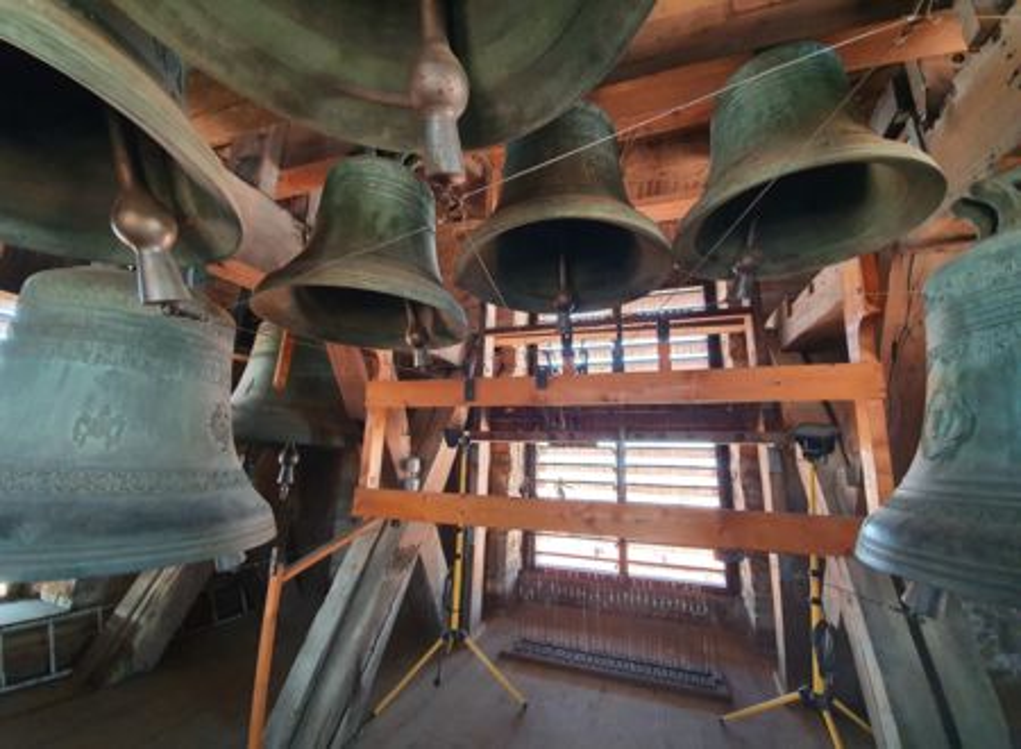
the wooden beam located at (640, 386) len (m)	2.19
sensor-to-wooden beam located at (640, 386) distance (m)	2.38
